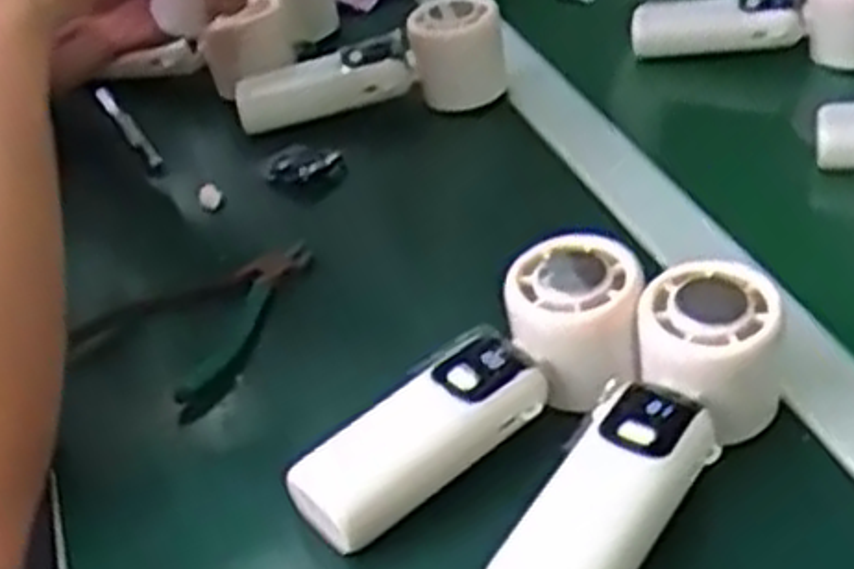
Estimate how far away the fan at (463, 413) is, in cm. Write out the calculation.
Edge pixels: (306, 522), (641, 265)
Real size ≈ 17.0 cm
Apparent size = √((641 - 306)² + (522 - 265)²) = 422 px
Focal length ≈ 1220 px
Depth = focal length · real size / apparent size = 1220 · 17.0 / 422 = 49.1 cm
